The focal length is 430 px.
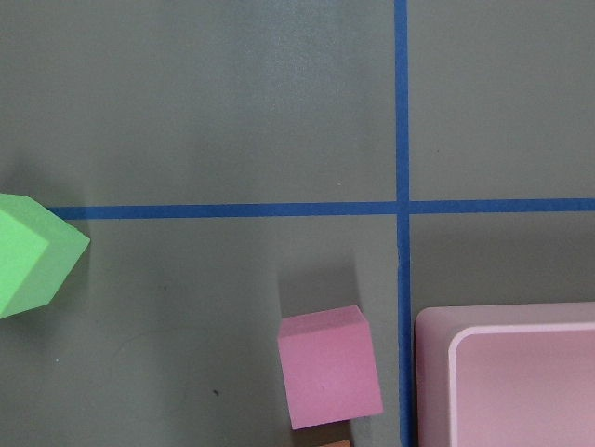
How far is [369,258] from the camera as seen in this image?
0.333 meters

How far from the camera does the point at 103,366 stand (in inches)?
13.14

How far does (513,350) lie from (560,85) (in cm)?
20.8

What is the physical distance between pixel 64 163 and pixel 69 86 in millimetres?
60

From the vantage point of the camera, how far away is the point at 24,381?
0.334m

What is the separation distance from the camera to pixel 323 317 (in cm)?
30.9

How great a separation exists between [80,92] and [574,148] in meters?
0.386

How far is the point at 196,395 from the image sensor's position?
33.3cm

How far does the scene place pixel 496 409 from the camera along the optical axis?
331mm

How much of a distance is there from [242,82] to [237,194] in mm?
87

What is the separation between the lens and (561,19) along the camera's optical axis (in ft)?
1.087

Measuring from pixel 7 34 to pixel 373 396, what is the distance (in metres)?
0.380

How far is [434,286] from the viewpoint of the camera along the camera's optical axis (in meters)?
0.332

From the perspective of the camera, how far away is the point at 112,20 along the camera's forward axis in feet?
1.091

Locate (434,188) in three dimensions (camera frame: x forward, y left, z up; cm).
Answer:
(33.2, -10.6, 2.6)

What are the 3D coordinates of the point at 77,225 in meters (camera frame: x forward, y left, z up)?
(0.333, 0.171, -0.003)

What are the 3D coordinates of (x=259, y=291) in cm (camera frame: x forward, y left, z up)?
(33.3, 2.9, -5.4)

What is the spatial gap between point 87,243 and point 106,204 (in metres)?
0.033
